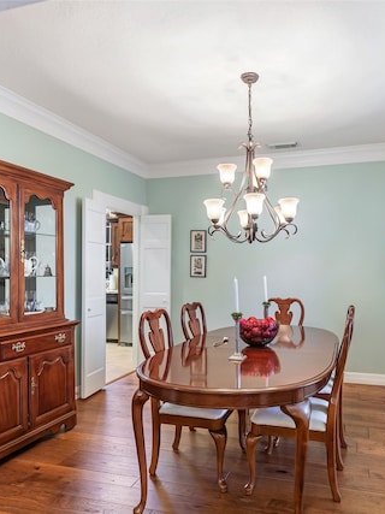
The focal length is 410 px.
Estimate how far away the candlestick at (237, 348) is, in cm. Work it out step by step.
Edges: (239, 312), (235, 362)
Physical size ≈ 30.3 cm
Size in the image = √((239 - 235)² + (362 - 312)²) = 50 px
Depth = focal length × physical size / size in the image = 410 × 30.3 / 50 = 248.5 cm
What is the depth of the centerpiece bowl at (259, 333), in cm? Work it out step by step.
Edges: (239, 332), (278, 332)
Physical size ≈ 26.9 cm
Size in the image = 278 - 239 = 39 px
Depth = focal length × physical size / size in the image = 410 × 26.9 / 39 = 282.8 cm
